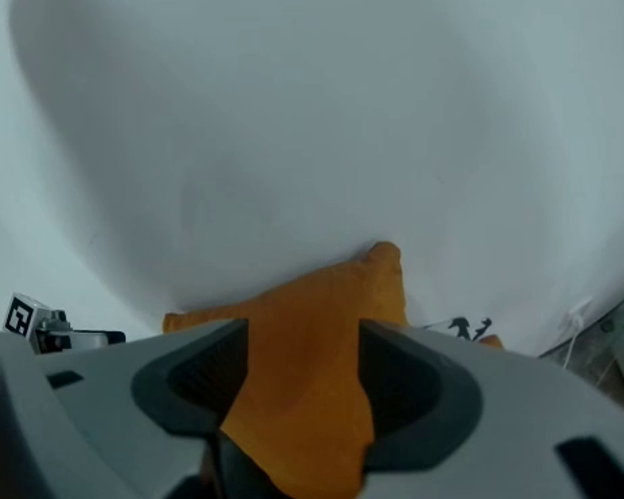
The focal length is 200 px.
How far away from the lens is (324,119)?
127 millimetres

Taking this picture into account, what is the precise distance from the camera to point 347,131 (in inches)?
5.16

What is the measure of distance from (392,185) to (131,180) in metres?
0.271

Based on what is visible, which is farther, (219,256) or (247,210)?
(219,256)

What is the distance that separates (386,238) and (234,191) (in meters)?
0.147

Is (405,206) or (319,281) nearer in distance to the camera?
(405,206)

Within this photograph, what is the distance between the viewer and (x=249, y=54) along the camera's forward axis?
100 mm

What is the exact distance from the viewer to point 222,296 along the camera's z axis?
0.901 feet

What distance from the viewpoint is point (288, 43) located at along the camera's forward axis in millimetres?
95

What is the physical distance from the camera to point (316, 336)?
174 millimetres

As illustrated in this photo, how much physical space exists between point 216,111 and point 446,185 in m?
0.196

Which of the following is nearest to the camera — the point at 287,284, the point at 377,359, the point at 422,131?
the point at 377,359

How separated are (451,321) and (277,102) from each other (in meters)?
0.343

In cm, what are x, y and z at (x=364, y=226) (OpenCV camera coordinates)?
(4.7, -2.0, 18.0)

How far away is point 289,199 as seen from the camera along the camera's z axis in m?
0.171

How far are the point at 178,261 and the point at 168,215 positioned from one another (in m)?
0.073

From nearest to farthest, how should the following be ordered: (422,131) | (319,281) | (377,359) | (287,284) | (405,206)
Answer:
(377,359) → (422,131) → (405,206) → (319,281) → (287,284)

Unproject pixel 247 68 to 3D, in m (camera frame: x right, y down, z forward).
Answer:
(-0.045, -0.127, 0.107)

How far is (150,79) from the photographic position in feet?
0.354

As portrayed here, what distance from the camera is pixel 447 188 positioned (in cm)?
14.9

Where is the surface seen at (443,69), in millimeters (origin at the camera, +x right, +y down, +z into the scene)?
(93, -118, 94)

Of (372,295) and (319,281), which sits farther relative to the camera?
(319,281)

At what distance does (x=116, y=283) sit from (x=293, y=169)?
45.6cm
